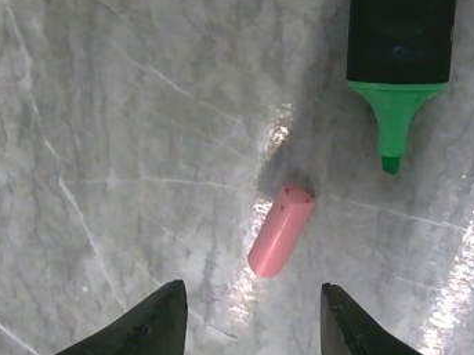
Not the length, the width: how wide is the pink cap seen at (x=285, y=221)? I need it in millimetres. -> approximately 12 millimetres
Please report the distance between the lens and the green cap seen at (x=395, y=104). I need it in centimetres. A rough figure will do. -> approximately 15 centimetres
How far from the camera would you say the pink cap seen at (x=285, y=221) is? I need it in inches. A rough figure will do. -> approximately 7 inches
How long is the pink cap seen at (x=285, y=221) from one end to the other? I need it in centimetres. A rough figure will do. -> approximately 3 centimetres
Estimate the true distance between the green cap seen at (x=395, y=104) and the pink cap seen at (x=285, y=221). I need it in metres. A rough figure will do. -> approximately 0.05 metres
